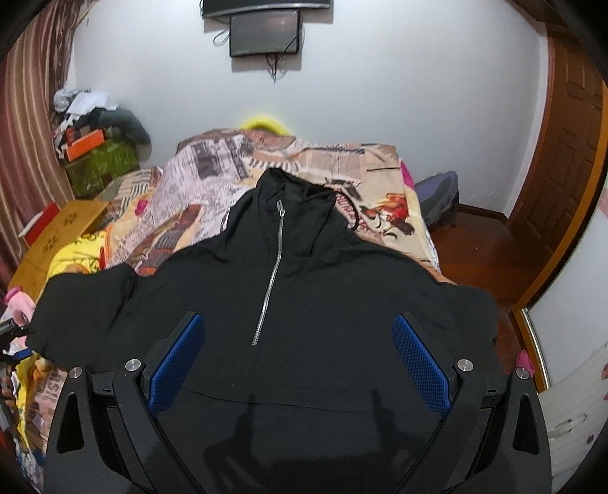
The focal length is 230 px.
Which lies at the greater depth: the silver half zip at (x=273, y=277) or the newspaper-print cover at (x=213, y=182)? The newspaper-print cover
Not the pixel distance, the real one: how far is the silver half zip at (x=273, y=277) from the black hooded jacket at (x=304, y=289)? Around 4.5 cm
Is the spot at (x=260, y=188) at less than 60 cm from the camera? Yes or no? Yes
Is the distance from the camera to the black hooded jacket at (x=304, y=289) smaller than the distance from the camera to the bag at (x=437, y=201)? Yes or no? Yes
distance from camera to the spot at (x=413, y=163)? Around 137.6 cm
